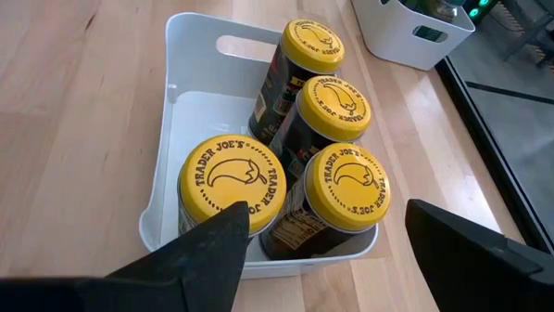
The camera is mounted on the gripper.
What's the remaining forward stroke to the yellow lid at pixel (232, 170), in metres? The yellow lid at pixel (232, 170) is 0.034 metres ahead.
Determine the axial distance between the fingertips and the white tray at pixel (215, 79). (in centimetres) Still 20.2 centimetres.
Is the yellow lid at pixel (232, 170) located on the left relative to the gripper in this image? Yes
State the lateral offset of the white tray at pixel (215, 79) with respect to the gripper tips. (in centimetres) 8.9 centimetres left.
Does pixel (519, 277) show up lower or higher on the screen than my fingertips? Pixel (519, 277) is lower in the image.
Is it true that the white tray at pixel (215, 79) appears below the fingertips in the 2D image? No.
